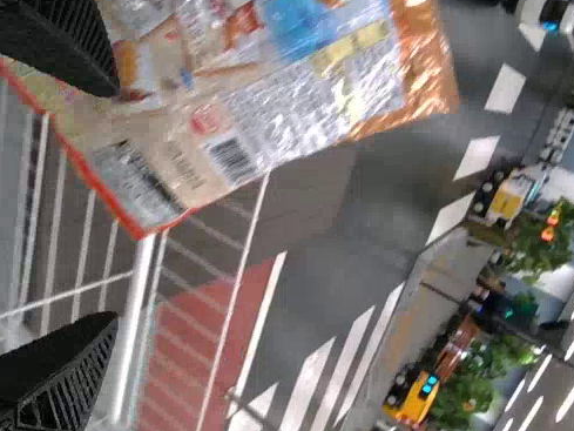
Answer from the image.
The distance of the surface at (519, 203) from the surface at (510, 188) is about 28.2 cm.
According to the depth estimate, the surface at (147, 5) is 20.1 cm from the camera.
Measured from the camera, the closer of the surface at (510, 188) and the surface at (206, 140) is the surface at (206, 140).
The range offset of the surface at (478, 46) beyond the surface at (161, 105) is 399.3 cm.
